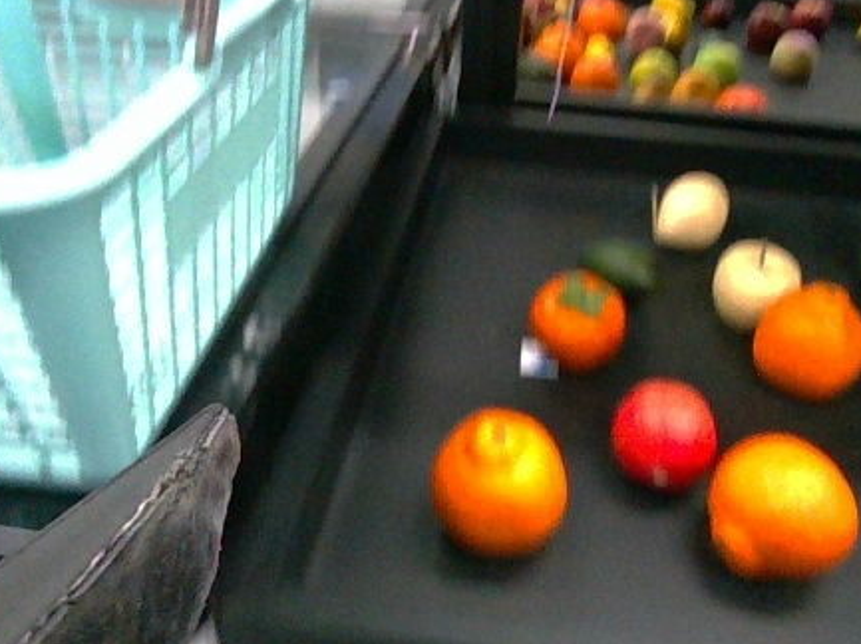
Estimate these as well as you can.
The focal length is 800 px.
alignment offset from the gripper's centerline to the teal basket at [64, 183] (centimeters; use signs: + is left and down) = [14.7, 3.7]
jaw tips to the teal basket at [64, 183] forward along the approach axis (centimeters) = 16.6
